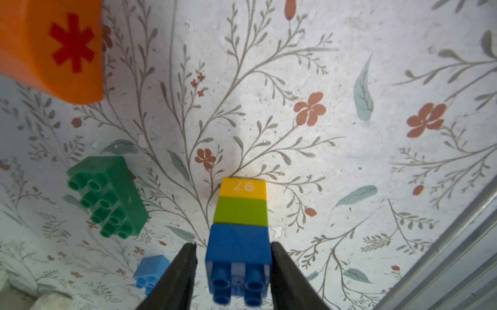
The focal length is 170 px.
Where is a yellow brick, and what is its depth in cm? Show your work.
Location: (235, 187)
Edge pixels: (221, 186), (265, 190)
Size in the image = √((265 − 221)² + (190 − 186)²) = 44 px
Real size ≈ 2.9 cm
Depth = focal length × real size ÷ size in the image = 170 × 2.9 ÷ 44 = 11.2 cm
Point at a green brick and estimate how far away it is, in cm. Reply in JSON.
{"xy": [101, 180], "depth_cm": 11.4}
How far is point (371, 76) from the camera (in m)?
0.086
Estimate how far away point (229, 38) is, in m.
0.085
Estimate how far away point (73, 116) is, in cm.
11.6
